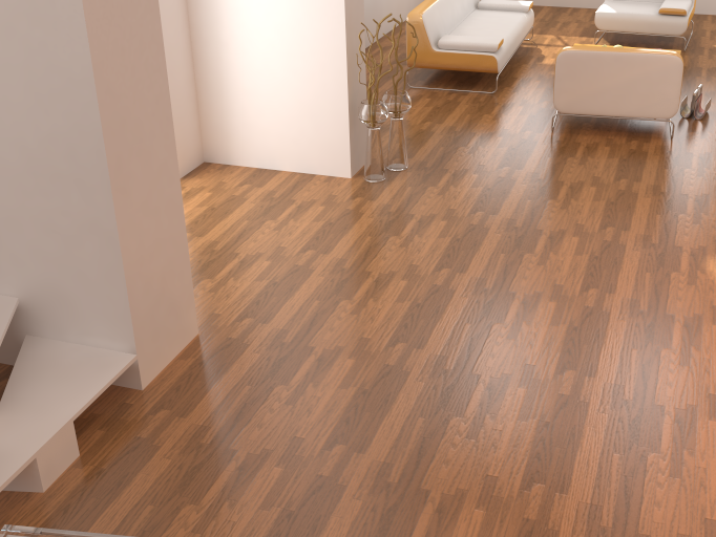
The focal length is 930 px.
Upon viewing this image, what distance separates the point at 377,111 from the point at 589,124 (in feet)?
6.79

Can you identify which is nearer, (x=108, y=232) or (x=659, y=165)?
(x=108, y=232)

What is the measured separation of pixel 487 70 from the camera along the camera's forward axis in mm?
7914

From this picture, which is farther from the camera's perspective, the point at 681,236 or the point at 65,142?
the point at 681,236

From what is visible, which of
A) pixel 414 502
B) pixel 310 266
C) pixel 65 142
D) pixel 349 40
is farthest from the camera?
pixel 349 40

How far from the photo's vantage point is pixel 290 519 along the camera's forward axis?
341cm

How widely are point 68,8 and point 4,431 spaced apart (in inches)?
63.4

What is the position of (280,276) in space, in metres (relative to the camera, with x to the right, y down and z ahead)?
(-0.42, 0.04, 5.09)

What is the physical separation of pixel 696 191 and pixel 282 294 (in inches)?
113

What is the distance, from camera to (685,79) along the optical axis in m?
8.23

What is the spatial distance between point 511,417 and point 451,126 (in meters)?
3.77

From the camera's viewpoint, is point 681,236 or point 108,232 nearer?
point 108,232

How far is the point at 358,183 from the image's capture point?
625cm

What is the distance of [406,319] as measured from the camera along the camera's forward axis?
463cm

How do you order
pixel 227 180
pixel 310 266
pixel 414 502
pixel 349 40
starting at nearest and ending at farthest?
pixel 414 502 → pixel 310 266 → pixel 349 40 → pixel 227 180

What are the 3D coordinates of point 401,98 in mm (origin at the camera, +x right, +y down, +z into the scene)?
(292, -1141, 6174)

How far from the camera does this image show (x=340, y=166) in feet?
20.7

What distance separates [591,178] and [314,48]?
2.04 meters

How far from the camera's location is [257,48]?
6.13 metres

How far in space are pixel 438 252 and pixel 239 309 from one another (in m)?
1.21

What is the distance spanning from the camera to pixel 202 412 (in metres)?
4.01

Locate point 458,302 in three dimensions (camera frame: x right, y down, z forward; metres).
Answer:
(0.51, 0.17, 4.77)

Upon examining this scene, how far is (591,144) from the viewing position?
6.79 m
